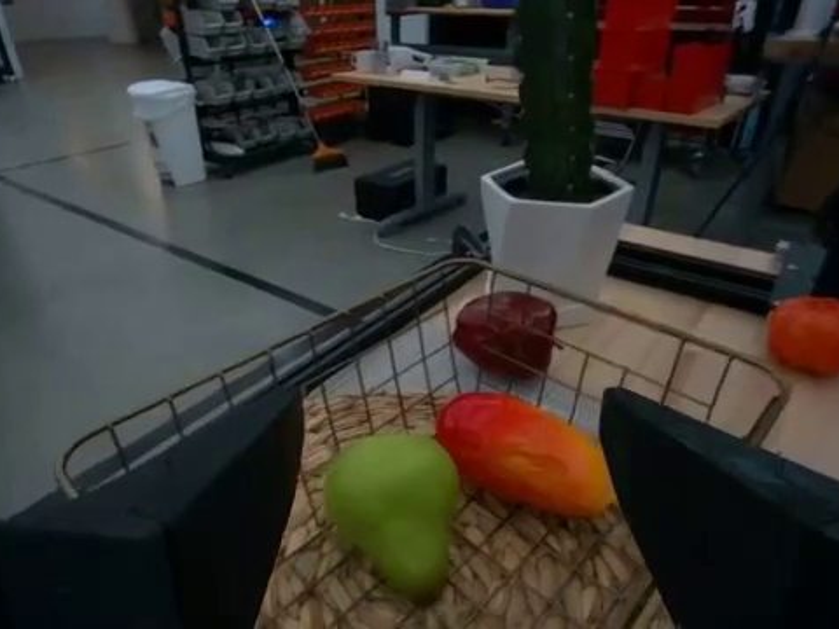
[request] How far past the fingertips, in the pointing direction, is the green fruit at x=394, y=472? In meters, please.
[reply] The axial distance from the jaws to the green fruit at x=394, y=472 is 0.165 meters.
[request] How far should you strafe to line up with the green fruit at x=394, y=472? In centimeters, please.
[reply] The left-right offset of the green fruit at x=394, y=472 with respect to the end effector is 2.0 centimeters to the left.
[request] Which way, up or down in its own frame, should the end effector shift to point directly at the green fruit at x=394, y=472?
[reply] For pointing at the green fruit at x=394, y=472, the required vertical shift in the end effector's frame is down.
